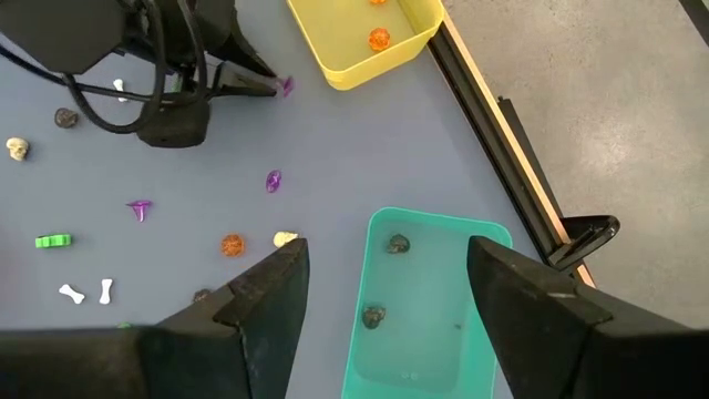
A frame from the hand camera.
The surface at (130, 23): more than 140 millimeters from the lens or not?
yes

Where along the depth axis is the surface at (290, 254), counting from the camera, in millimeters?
Looks like 92 millimeters.

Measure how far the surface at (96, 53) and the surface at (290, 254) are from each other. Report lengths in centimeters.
About 22.7 centimeters, straight-line.

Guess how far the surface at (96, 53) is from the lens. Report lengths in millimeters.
Roughly 228 millimeters.

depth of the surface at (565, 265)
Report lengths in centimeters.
I'd estimate 34.6 centimeters.

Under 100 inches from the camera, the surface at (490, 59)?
yes

